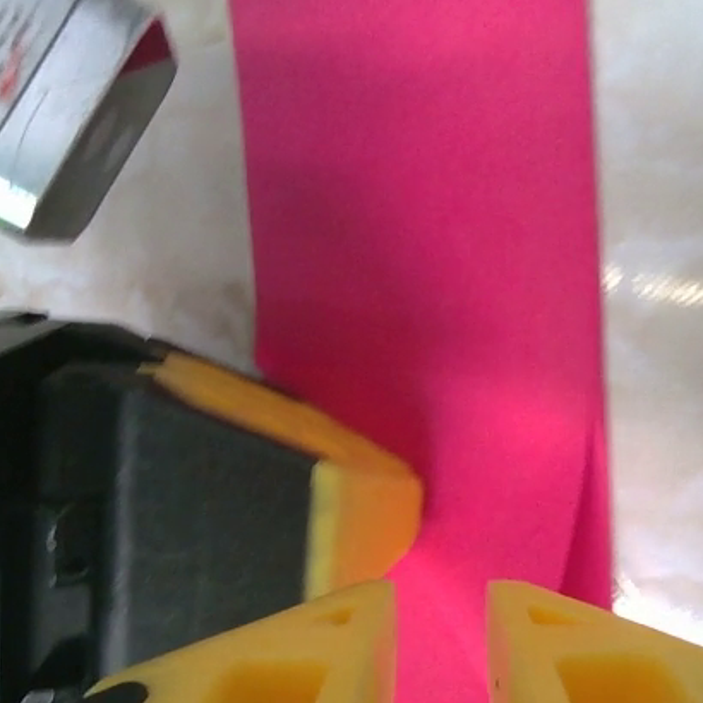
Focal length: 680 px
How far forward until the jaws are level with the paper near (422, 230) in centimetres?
The along-axis distance from the fingertips to the paper near (422, 230) works out to 7.7 centimetres.
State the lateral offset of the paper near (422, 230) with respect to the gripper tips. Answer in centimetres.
The sideways correction needed to align the end effector with the paper near (422, 230) is 0.4 centimetres to the left.
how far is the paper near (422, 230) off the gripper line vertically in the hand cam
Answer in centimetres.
In the gripper's frame, the paper near (422, 230) sits relative to its pointing line, up or down, at 3.3 centimetres up.
